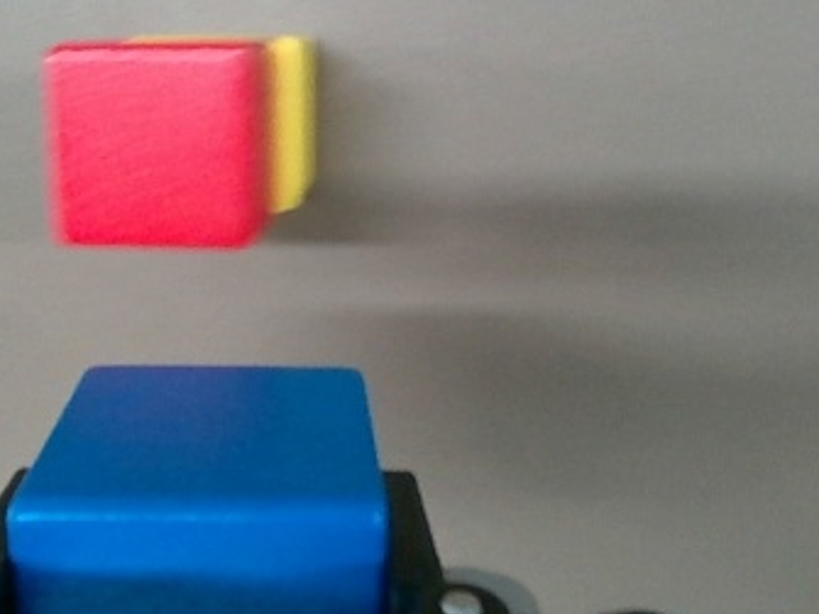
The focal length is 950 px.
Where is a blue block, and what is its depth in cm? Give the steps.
Location: (196, 517)
Edge pixels: (15, 565), (385, 565)
Apparent size = 385 − 15 = 370 px
Real size ≈ 4.9 cm
Distance from the camera = focal length × real size ÷ apparent size = 950 × 4.9 ÷ 370 = 12.6 cm
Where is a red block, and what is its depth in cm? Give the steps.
Location: (155, 121)
Edge pixels: (50, 144), (265, 144)
Apparent size = 265 − 50 = 215 px
Real size ≈ 5.1 cm
Distance from the camera = focal length × real size ÷ apparent size = 950 × 5.1 ÷ 215 = 22.5 cm
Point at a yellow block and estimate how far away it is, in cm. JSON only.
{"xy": [289, 55], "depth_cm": 26.5}
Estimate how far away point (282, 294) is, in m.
0.324
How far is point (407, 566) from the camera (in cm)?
12.6
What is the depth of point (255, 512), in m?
0.127
